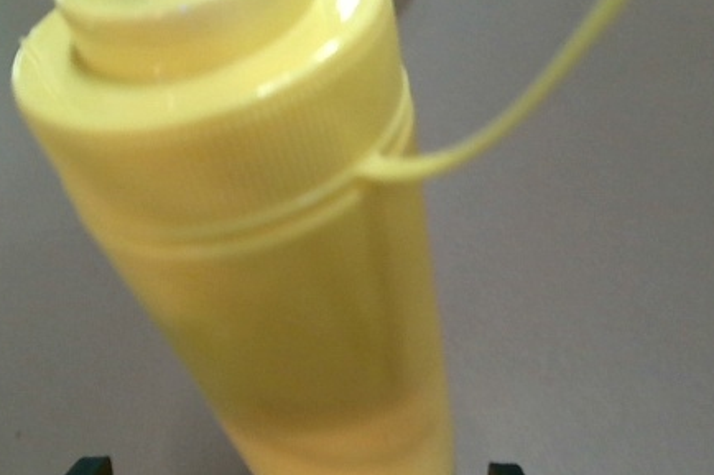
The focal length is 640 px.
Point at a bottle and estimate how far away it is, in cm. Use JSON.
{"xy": [209, 81], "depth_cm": 8.3}
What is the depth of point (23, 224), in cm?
34.2
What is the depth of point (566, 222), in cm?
27.1
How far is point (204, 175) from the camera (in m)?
0.086
